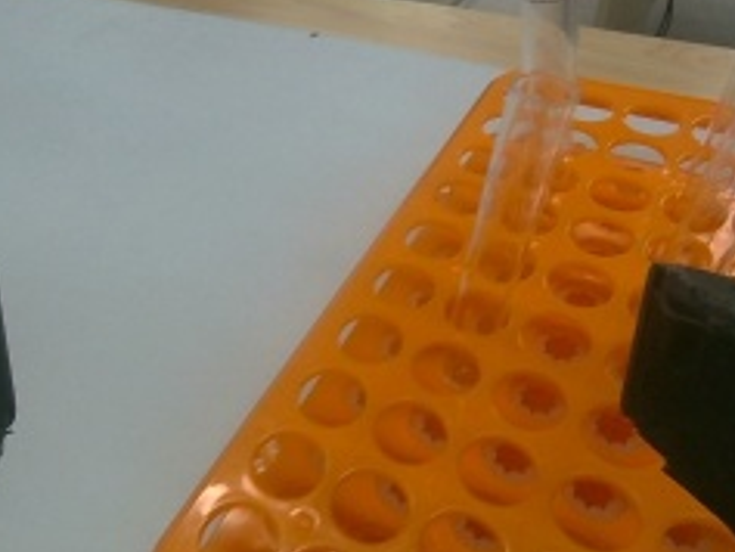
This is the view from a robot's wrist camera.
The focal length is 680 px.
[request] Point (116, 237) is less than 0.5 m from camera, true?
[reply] yes
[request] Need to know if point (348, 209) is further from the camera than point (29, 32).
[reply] no
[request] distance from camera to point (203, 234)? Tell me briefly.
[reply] Approximately 0.297 m.
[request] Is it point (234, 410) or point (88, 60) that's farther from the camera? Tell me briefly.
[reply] The more distant is point (88, 60).
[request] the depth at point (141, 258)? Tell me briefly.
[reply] Somewhere near 0.287 m.
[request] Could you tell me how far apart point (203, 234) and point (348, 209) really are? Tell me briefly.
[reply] My estimate is 0.066 m.
